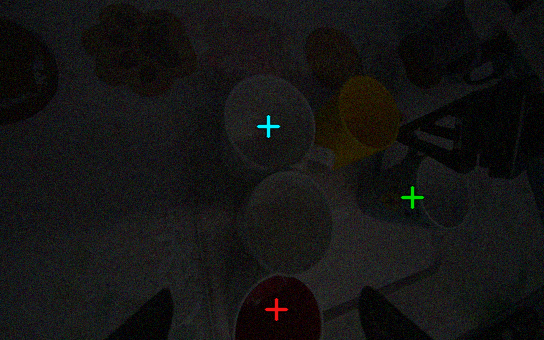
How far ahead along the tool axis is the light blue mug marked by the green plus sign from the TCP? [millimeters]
112 millimetres.
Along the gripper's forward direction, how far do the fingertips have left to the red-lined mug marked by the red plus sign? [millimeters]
81 millimetres.
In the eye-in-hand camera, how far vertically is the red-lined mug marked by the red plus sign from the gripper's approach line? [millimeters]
153 millimetres down.
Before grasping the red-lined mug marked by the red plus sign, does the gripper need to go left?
No.
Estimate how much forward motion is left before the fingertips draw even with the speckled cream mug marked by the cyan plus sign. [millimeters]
198 millimetres.
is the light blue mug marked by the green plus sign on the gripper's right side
Yes.
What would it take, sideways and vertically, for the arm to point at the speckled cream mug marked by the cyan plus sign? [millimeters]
3 millimetres to the right, then 32 millimetres up.
